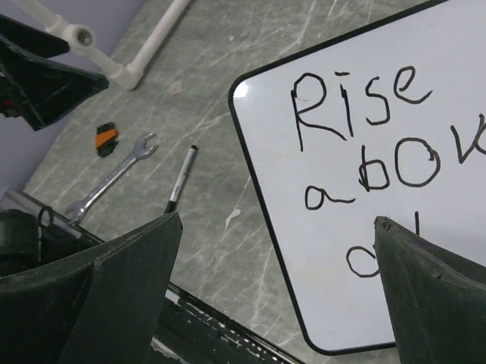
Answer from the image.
In this image, the marker at pixel (180,182) sits on the gripper's left.
From the look of it, the marker at pixel (180,182) is 53.4 centimetres from the camera.
